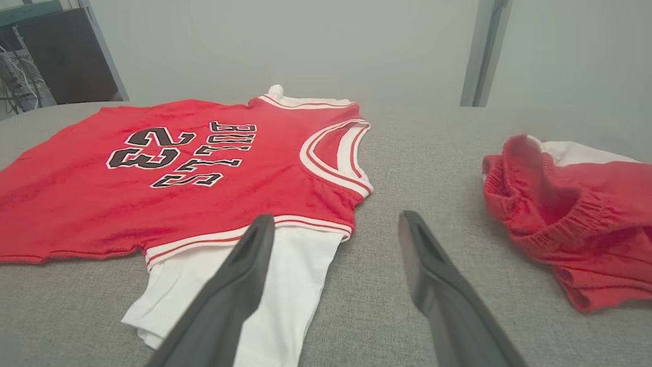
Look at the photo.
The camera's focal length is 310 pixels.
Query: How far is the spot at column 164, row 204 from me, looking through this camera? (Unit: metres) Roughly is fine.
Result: 0.30 m
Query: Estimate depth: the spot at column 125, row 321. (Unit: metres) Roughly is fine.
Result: 0.21 m
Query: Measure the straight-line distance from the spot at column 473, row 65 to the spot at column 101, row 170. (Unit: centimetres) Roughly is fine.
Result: 76 cm
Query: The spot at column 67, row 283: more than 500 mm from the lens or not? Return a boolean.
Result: False
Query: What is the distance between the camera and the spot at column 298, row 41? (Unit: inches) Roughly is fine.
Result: 30 in
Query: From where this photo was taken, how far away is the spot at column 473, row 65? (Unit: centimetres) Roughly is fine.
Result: 73 cm
